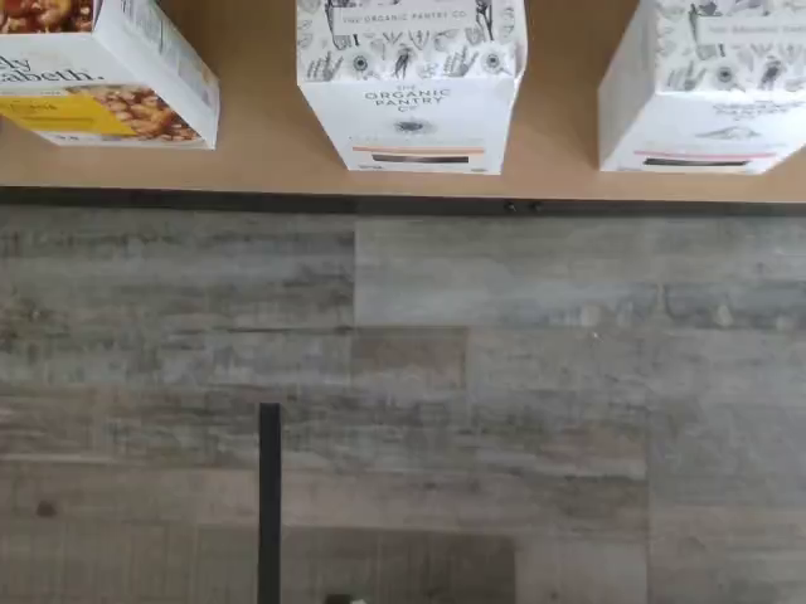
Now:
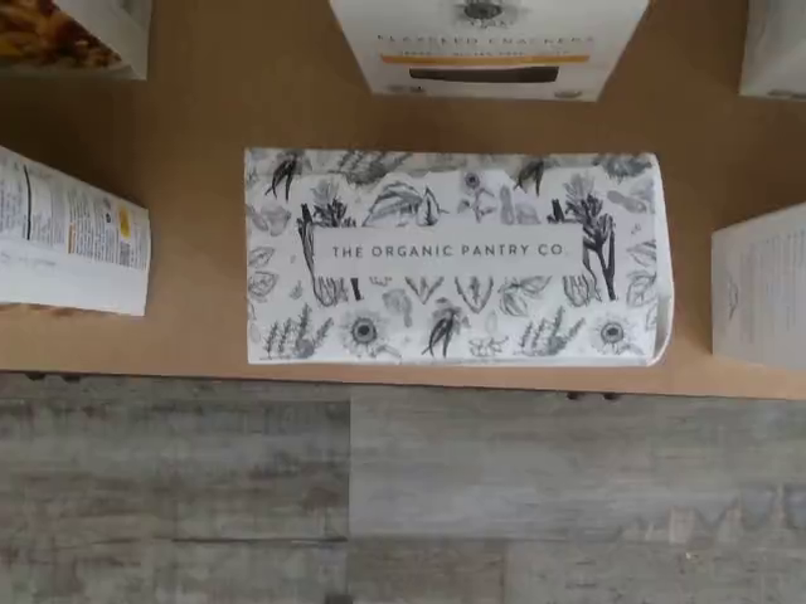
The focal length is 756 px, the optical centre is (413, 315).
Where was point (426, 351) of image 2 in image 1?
[394, 74]
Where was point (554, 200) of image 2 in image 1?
out of view
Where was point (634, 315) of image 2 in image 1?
[503, 48]
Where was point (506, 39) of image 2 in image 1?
out of view
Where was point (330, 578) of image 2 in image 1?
[340, 355]
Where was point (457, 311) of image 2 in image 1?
[410, 49]
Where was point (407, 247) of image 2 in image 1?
[383, 16]
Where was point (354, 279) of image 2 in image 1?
[355, 35]
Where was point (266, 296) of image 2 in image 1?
[307, 46]
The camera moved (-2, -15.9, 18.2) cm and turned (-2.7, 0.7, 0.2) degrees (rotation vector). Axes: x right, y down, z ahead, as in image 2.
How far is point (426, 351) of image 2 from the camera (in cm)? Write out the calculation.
In image 1: (394, 74)
Lens distortion: small
Corrected for the turn = (394, 74) rotated by (2.7, -0.7, -0.2) degrees = (383, 34)
Disparity in y = 34 - 351 = -317 px
Pixels from centre = 34 - 315 = -281 px
Depth = (focal length * move down - pixels from centre * move ahead) / disparity = (756 * (-15.9) - (-281) * 18.2) / (-317) = (-12020.4 - (-5114.2)) / (-317) = -6906.2 / (-317) = 21.8 cm
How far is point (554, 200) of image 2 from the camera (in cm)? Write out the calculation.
In image 1: out of view, so can't triangulate
Depth by eye ~ 20.9 cm
